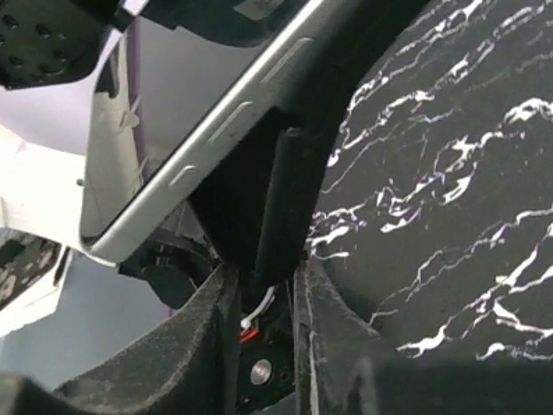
### How far from the camera would you say the spot at pixel x=174, y=146 is? Tell me briefly.
Depth: 103 millimeters.

### What distance separates the spot at pixel x=284, y=6 from the camera? Tell me briefly.
I'd estimate 92 millimeters.

### Which is the far one, the spot at pixel x=180, y=358 or the spot at pixel x=443, y=100? Tell me briefly.
The spot at pixel x=443, y=100 sits farther back.

### What's the depth to the spot at pixel x=400, y=185? Tell me briefly.
That's 473 millimeters.

### From the camera, how far is the spot at pixel x=549, y=220? Tell me briefly.
The camera is 369 millimeters from the spot at pixel x=549, y=220.

### How far from the camera would you say the spot at pixel x=543, y=105 is? Tell me briefly.
The camera is 417 millimeters from the spot at pixel x=543, y=105.

